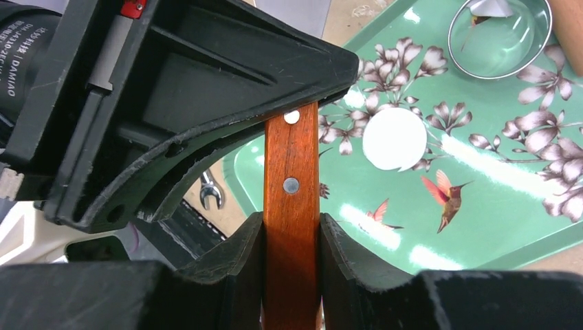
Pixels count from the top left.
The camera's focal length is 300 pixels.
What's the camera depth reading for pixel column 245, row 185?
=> 44.8 centimeters.
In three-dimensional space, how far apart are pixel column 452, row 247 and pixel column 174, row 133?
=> 33.7 centimeters.
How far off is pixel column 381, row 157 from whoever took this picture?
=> 36.0 centimeters.
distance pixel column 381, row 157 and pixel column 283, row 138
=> 25.7 centimeters.
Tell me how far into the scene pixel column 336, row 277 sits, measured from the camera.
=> 8.1 centimeters.
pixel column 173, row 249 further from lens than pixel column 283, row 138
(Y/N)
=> Y.
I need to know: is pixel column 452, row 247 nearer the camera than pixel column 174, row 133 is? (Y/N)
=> N.
